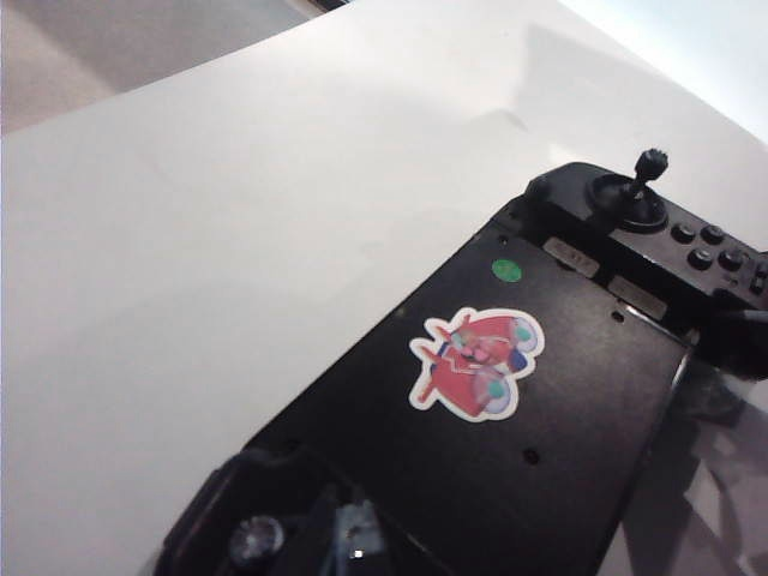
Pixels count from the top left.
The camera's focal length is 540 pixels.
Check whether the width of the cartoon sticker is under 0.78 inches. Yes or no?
no
